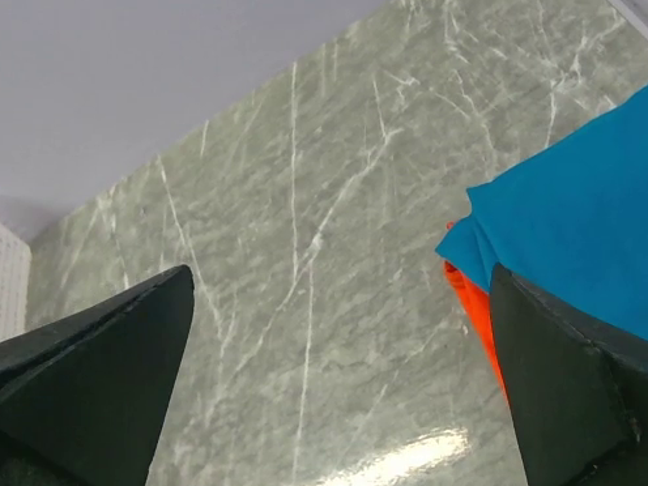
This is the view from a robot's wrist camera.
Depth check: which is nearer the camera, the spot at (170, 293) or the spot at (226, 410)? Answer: Should be the spot at (170, 293).
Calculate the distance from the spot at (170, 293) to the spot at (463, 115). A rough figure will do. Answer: 44 cm
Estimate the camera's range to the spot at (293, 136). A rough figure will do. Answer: Roughly 62 cm.
